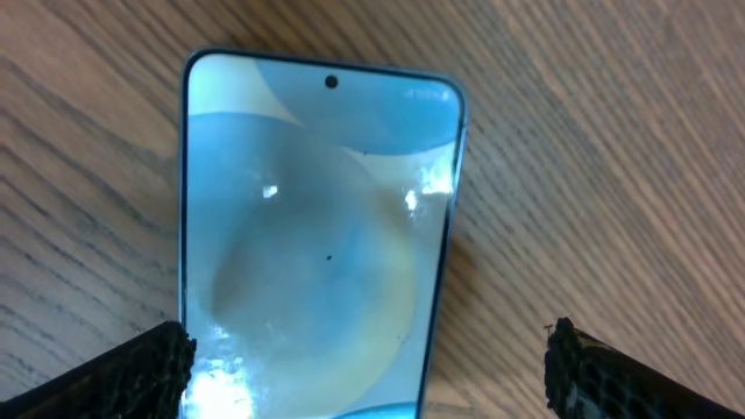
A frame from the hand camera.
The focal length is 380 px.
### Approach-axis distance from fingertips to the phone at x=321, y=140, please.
0.029 meters.

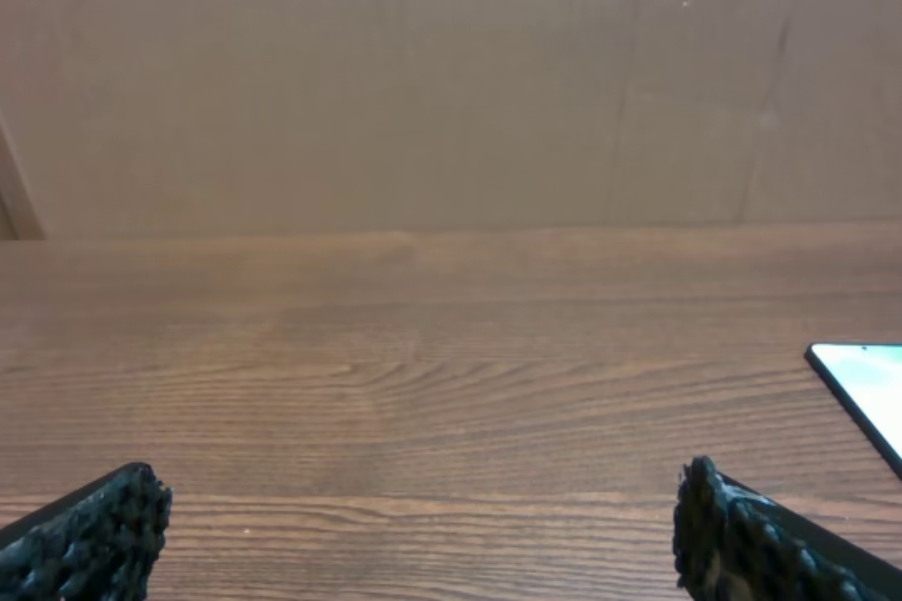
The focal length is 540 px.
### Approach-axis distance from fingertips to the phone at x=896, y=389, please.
0.214 meters.

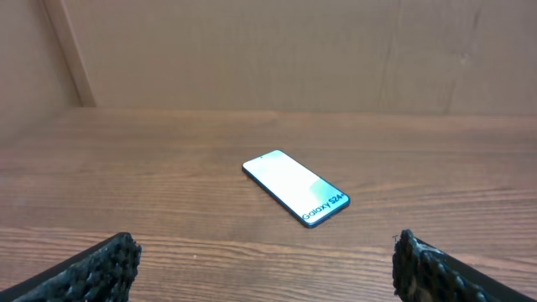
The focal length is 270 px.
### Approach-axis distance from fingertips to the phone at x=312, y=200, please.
0.216 meters.

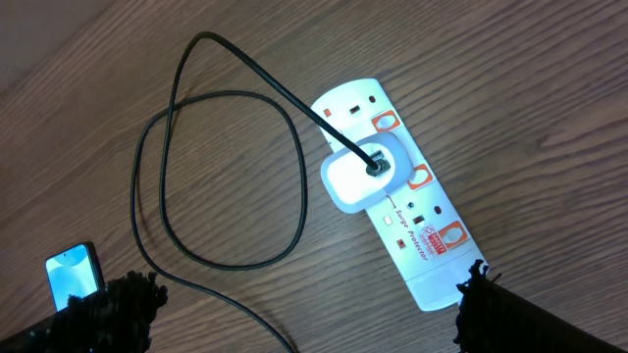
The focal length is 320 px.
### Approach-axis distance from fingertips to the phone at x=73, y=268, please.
0.229 meters.

